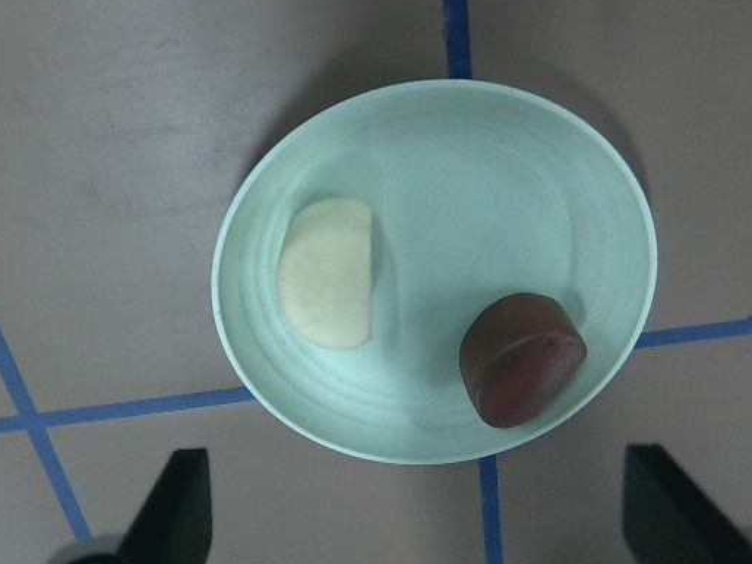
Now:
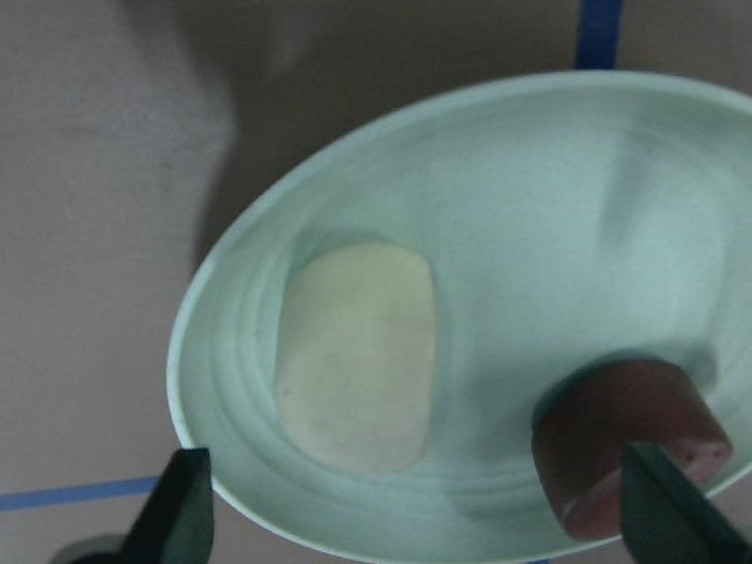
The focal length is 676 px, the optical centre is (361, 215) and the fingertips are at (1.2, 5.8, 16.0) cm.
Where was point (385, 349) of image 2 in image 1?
[340, 248]
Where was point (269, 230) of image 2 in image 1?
[275, 186]
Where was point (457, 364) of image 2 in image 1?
[401, 295]
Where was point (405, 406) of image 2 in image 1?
[354, 289]
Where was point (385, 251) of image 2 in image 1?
[345, 200]
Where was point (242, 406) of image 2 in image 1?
[257, 320]
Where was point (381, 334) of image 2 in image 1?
[336, 236]
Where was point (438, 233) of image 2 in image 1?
[379, 195]
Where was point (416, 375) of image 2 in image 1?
[360, 267]
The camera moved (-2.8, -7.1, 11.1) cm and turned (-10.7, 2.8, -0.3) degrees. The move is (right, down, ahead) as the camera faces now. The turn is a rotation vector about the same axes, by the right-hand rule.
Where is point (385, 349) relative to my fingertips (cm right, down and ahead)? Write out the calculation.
In image 1: (340, 248)
Lens distortion: small
Without the rotation = (340, 248) rotated by (10.7, -2.8, 0.3) degrees = (307, 121)
Parallax in y = 121 - 349 = -228 px
Pixels from centre = 121 - 215 = -94 px
Depth = (focal length · move down - pixels from centre · move ahead) / parallax = (676 · (-7.1) - (-94) · 11.1) / (-228) = (-4799.6 - (-1043.4)) / (-228) = -3756.2 / (-228) = 16.5 cm
Right of the camera = (x - centre x) · depth / focal length = (385 - 361) · 16.5 / 676 = 0.6 cm
Down from the camera = (y - centre y) · depth / focal length = (349 - 215) · 16.5 / 676 = 3.3 cm
From the fingertips = (right, down, depth) - fingertips = (0.6, 3.3, 16.5) - (1.2, 5.8, 16.0) = (-0.6, -2.5, 0.5) cm
Between the fingers? no
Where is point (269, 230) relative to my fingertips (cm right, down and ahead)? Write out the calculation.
In image 1: (275, 186)
Lens distortion: small
Without the rotation = (275, 186) rotated by (10.7, -2.8, 0.3) degrees = (239, 56)
Parallax in y = 56 - 230 = -174 px
Pixels from centre = 56 - 215 = -159 px
Depth = (focal length · move down - pixels from centre · move ahead) / parallax = (676 · (-7.1) - (-159) · 11.1) / (-174) = (-4799.6 - (-1764.9)) / (-174) = -3034.7 / (-174) = 17.4 cm
Right of the camera = (x - centre x) · depth / focal length = (269 - 361) · 17.4 / 676 = -2.4 cm
Down from the camera = (y - centre y) · depth / focal length = (230 - 215) · 17.4 / 676 = 0.4 cm
From the fingertips = (right, down, depth) - fingertips = (-2.4, 0.4, 17.4) - (1.2, 5.8, 16.0) = (-3.6, -5.4, 1.4) cm
Between the fingers? no
